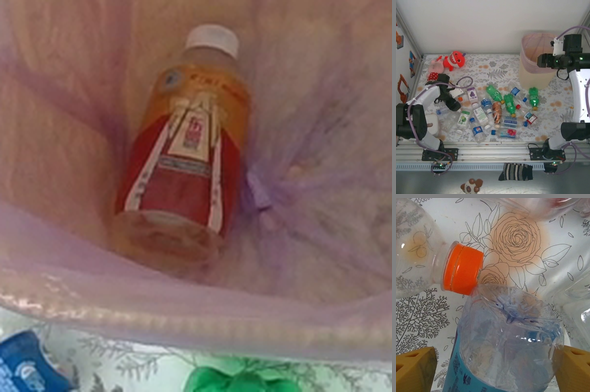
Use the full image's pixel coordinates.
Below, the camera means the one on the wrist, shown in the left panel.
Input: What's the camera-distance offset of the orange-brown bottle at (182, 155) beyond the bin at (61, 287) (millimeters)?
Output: 252 mm
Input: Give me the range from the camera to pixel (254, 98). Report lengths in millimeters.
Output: 470 mm
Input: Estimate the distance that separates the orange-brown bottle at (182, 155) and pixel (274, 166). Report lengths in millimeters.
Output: 78 mm
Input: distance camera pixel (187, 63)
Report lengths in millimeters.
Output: 426 mm
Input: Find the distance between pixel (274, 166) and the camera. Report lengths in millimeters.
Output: 454 mm
